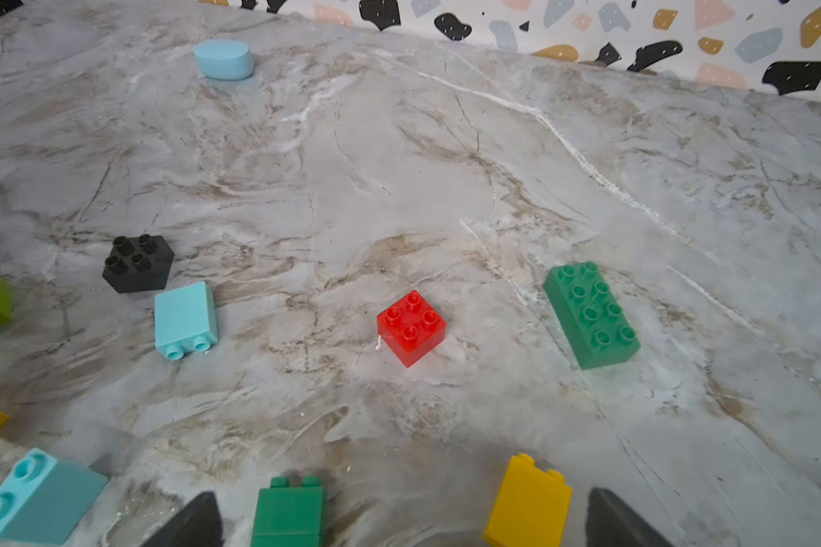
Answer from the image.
1. To grasp the light-blue brick at x=37, y=507, what opening width is needed?
(1) 2.4cm (2) 3.9cm
(2) 3.9cm
2. Where along the depth axis is the light-blue brick at x=37, y=507, counting from the camera?
(1) 35.1cm (2) 71.7cm (3) 8.4cm (4) 17.2cm
(4) 17.2cm
